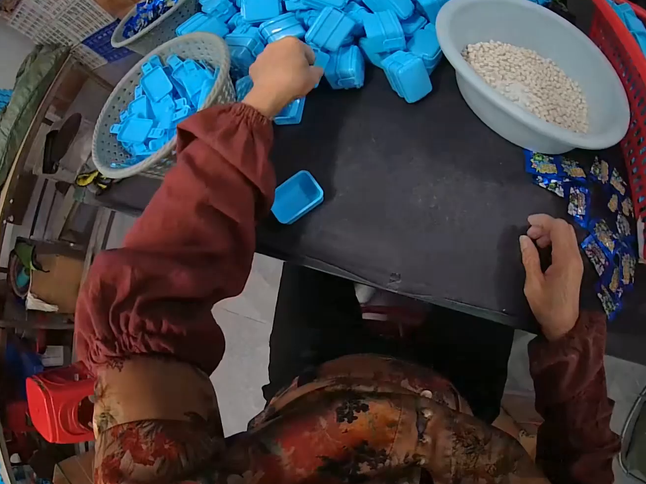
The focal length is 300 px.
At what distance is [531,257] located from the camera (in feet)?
0.802

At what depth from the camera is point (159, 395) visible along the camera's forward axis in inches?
5.93

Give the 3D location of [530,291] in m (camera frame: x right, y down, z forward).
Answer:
(0.201, 0.043, 0.240)

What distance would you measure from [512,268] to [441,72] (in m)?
0.268

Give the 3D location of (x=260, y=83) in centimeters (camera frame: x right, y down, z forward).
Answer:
(-6.1, -16.1, 26.9)

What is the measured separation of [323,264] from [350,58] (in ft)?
0.859

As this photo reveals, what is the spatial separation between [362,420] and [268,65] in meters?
0.344

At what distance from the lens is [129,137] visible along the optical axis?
13.45 inches

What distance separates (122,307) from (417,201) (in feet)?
0.967

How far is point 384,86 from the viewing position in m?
0.355

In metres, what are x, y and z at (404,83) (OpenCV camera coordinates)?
(0.094, -0.186, 0.308)

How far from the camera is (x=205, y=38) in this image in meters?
0.311

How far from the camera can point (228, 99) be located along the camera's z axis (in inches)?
12.89

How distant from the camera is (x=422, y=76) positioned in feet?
0.999

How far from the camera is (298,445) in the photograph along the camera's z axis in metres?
0.167

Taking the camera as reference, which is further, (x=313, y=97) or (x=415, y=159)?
(x=313, y=97)

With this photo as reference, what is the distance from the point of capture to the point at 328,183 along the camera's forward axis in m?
0.348

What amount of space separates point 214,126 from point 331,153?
0.530 ft

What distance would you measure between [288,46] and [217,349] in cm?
29.8
